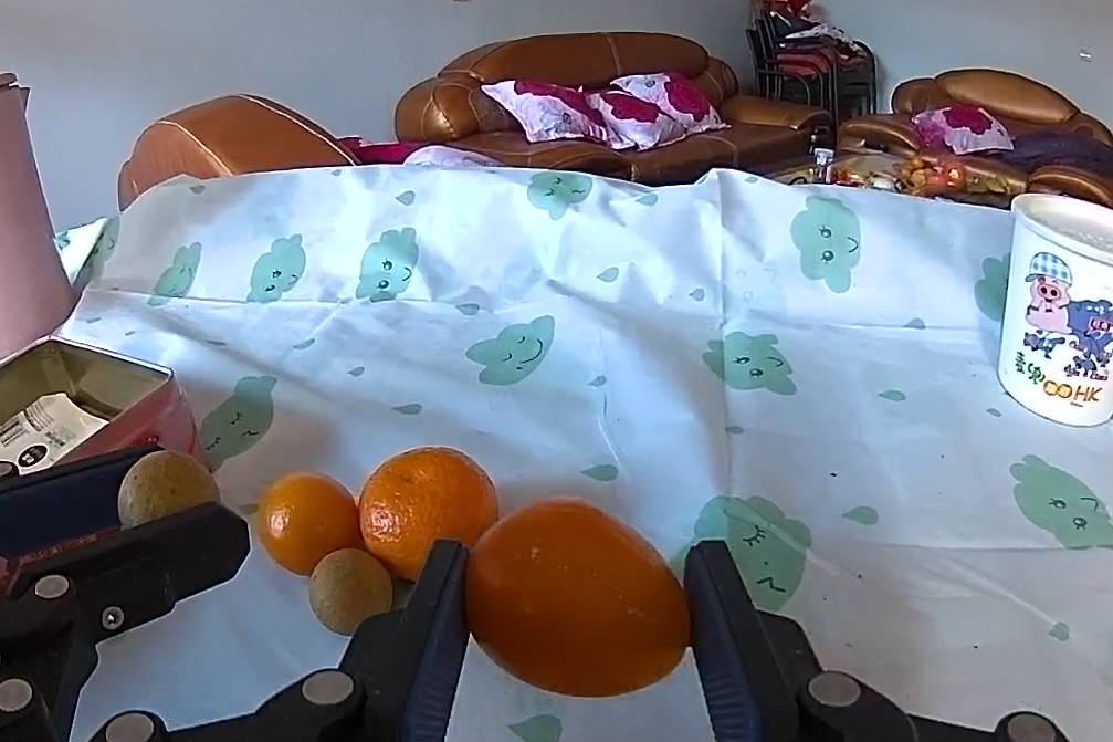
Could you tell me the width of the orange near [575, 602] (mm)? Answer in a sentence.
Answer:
The estimated width of the orange near [575, 602] is 40 millimeters.
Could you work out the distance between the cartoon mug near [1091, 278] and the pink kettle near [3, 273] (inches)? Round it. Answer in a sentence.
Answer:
From the cartoon mug near [1091, 278] to the pink kettle near [3, 273] it is 27 inches.
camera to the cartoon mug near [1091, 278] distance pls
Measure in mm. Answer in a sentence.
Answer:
From the lens, the cartoon mug near [1091, 278] is about 238 millimeters away.
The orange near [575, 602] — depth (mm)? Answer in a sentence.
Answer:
The camera is separated from the orange near [575, 602] by 105 millimeters.
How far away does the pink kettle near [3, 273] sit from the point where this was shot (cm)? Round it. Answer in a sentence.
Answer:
In camera coordinates, the pink kettle near [3, 273] has a depth of 38 centimeters.
